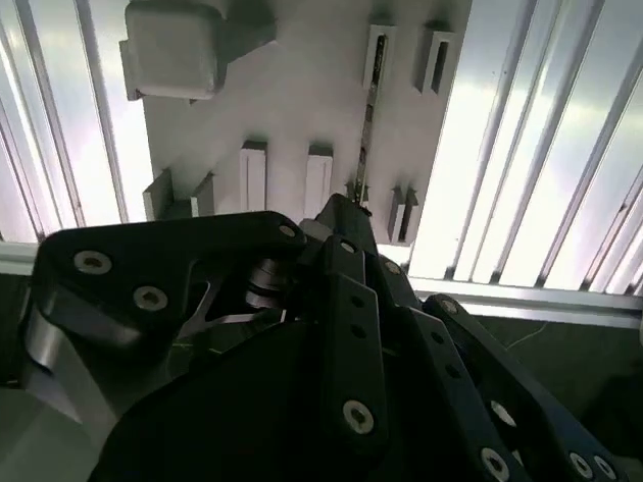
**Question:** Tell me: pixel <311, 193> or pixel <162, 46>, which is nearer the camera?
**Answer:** pixel <162, 46>

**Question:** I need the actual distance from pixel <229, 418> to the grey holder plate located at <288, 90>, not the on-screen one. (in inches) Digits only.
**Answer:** 9.6

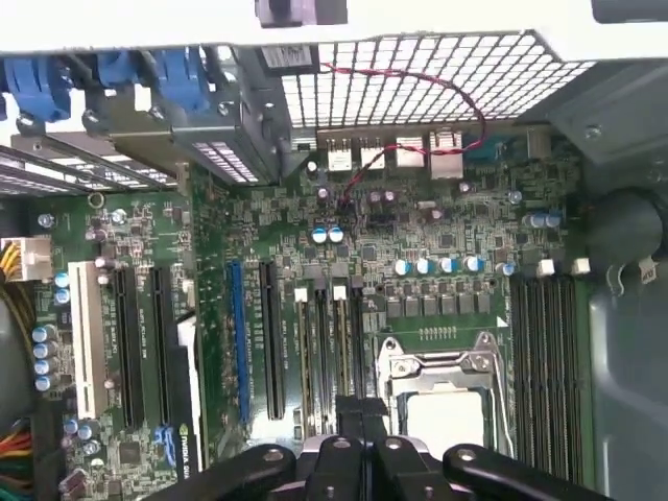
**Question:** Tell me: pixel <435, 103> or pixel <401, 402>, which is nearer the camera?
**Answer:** pixel <435, 103>

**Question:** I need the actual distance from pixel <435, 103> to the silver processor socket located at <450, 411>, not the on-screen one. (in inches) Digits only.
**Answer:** 6.5

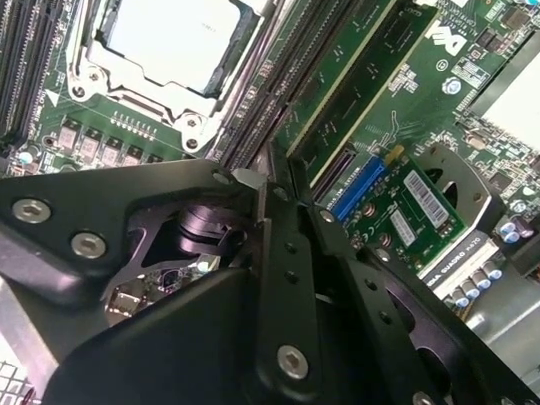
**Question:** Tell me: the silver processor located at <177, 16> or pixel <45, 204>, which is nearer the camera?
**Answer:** pixel <45, 204>

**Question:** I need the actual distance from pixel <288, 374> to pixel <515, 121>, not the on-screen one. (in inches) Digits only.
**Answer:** 7.0

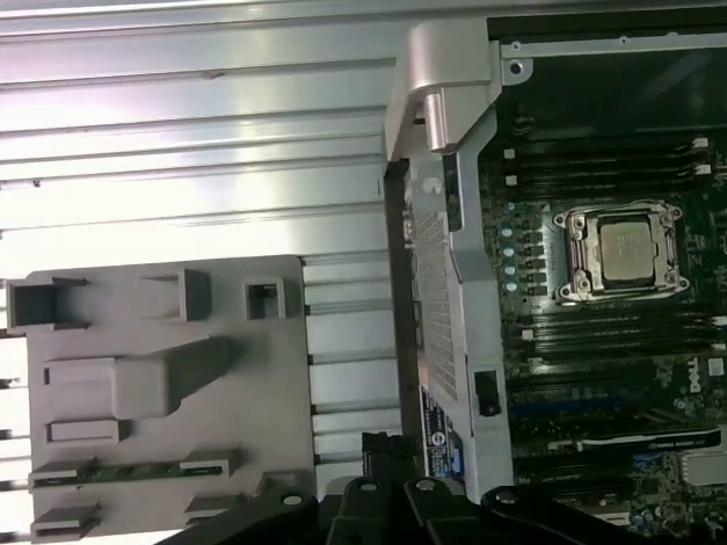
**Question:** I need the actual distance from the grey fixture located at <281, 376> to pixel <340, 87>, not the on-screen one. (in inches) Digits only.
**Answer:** 9.3

